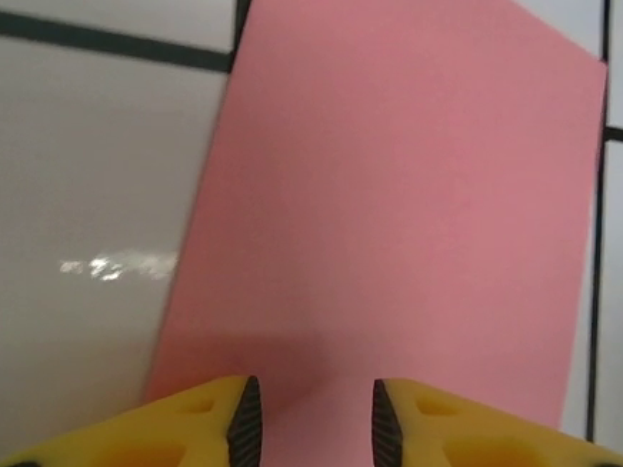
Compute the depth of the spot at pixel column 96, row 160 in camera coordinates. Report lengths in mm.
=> Approximately 87 millimetres.
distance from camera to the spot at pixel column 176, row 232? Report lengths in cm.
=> Somewhere near 9 centimetres.
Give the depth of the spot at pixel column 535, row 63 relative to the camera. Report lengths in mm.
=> Roughly 132 millimetres.
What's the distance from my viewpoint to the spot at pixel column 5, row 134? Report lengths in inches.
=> The camera is 3 inches from the spot at pixel column 5, row 134.
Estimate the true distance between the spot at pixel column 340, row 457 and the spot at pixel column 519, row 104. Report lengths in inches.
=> Close to 3 inches.
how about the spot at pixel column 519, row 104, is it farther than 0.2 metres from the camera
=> No.
